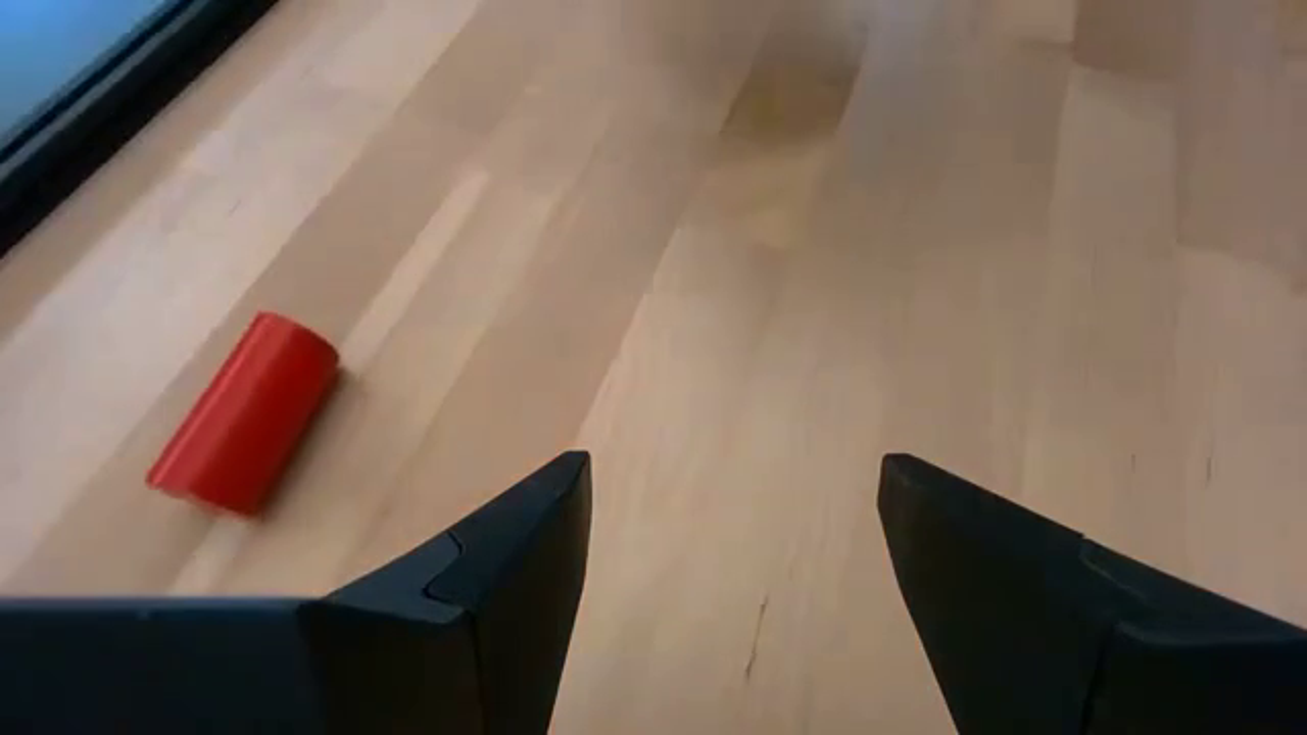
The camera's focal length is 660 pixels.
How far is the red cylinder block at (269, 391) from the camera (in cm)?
19.0
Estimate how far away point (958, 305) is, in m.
0.242
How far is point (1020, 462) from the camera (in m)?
0.213
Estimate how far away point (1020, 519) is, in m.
0.080
